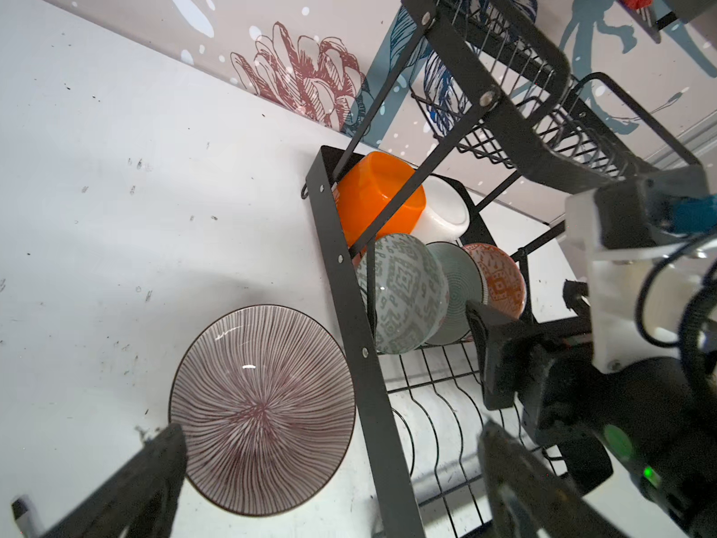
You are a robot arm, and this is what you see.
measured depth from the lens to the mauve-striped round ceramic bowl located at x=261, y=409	22 centimetres
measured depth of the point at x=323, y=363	23 centimetres
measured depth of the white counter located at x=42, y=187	25 centimetres
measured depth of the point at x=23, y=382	19 centimetres
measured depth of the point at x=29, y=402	19 centimetres
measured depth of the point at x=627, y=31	52 centimetres
